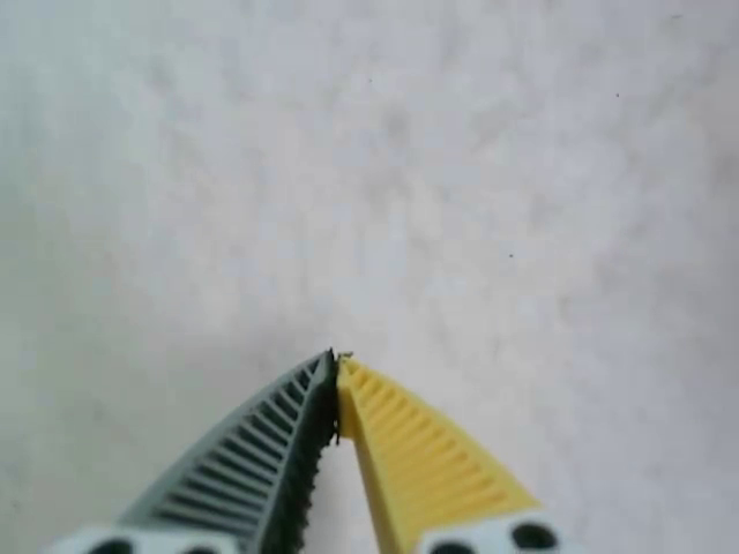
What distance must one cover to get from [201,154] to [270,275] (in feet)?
0.163

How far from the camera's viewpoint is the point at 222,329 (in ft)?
0.532

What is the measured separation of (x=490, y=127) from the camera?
171mm

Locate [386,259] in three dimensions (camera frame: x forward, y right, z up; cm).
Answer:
(16.3, 0.5, 0.6)

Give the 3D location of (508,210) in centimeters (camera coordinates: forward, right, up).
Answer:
(16.4, 4.3, 2.2)

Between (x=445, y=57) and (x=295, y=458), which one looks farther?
(x=445, y=57)

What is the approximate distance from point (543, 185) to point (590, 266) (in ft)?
0.096

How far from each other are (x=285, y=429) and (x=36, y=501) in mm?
102

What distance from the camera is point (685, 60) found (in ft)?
0.564

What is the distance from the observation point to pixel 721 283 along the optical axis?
15.4cm

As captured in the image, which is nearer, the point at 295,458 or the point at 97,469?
the point at 295,458

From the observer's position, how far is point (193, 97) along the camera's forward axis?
0.596 ft

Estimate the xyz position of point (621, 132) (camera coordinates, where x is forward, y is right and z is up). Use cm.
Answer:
(16.8, 8.0, 4.7)

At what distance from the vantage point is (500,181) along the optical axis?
0.167 m

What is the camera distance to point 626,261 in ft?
0.518

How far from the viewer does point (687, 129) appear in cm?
16.6

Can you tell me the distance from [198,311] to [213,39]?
0.322 feet

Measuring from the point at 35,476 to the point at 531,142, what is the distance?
0.605ft

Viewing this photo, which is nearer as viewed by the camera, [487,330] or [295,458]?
[295,458]

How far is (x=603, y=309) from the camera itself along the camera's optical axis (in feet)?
0.509

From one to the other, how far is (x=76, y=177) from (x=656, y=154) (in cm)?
19.1
